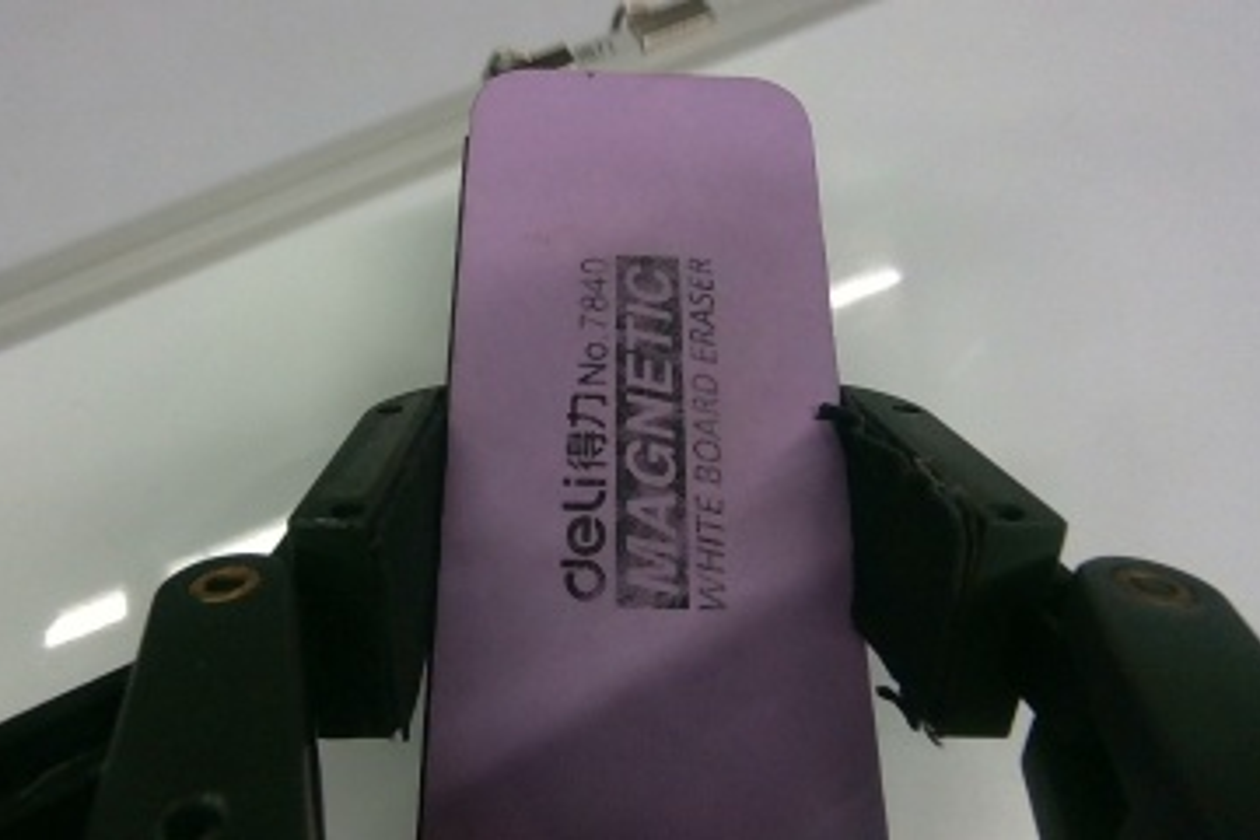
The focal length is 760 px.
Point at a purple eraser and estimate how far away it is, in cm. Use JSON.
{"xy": [652, 698], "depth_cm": 7.8}
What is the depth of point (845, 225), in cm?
15.7
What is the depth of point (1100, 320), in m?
0.148
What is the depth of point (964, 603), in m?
0.067
